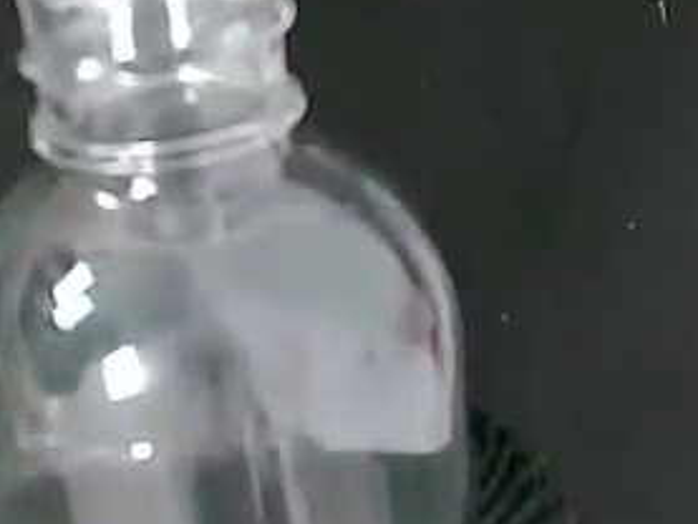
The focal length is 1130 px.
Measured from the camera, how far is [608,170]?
0.18 metres

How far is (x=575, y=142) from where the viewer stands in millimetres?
181

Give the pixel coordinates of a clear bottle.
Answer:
(207, 416)

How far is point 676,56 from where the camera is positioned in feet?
0.60

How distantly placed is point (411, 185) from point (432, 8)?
0.088 feet

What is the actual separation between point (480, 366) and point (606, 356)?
0.02 metres

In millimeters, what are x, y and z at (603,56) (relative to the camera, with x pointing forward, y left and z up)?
(179, -40, 32)

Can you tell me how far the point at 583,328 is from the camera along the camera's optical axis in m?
0.19

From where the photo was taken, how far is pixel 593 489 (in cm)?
19.2

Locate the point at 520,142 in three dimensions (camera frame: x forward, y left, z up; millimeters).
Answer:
(179, -27, 19)

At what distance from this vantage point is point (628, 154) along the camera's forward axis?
183mm

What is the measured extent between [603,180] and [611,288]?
1.8 centimetres

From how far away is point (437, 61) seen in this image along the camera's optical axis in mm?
174

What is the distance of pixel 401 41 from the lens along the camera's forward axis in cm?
17.2

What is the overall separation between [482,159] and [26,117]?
0.226ft
